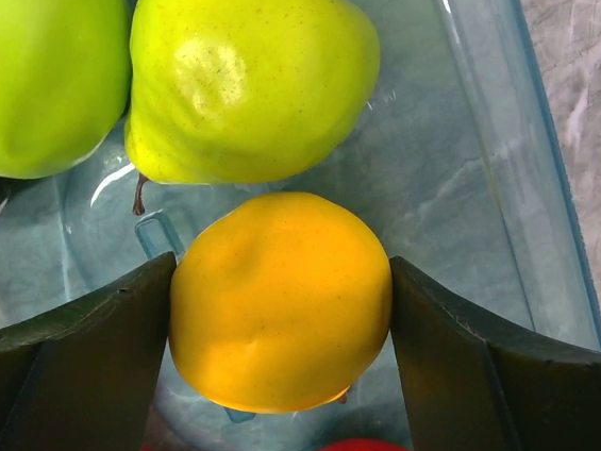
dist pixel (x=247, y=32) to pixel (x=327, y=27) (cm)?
1.9 centimetres
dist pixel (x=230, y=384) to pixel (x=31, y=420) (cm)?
5.1 centimetres
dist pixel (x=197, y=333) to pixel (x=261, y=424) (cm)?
12.0 centimetres
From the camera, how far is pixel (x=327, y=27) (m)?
0.099 metres
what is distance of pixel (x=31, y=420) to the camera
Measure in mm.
68 millimetres
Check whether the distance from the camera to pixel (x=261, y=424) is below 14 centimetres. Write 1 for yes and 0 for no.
0
